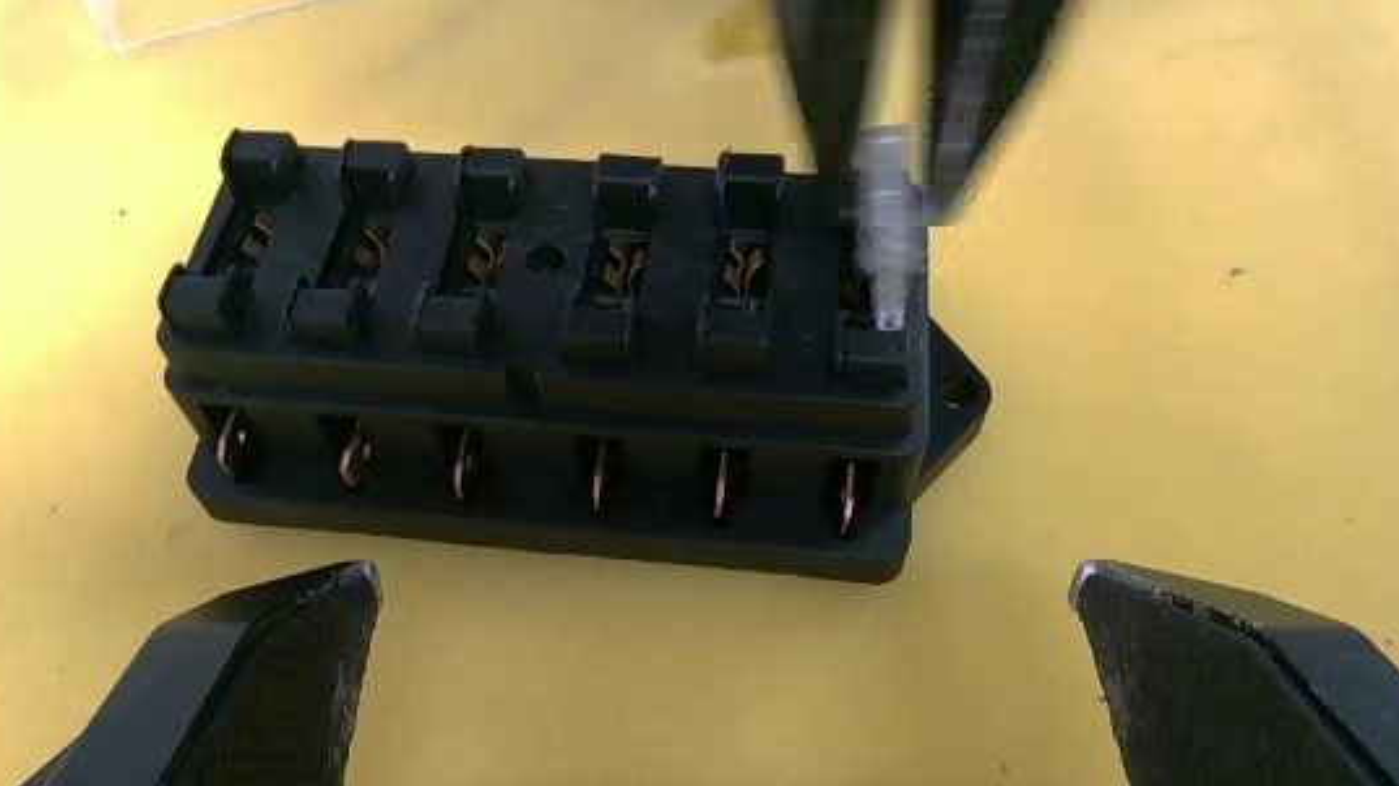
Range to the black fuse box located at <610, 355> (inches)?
roughly 4.8 inches

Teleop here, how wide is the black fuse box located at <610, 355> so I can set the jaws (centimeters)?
roughly 5.3 centimeters

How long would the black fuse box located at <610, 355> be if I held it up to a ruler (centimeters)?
roughly 11.2 centimeters

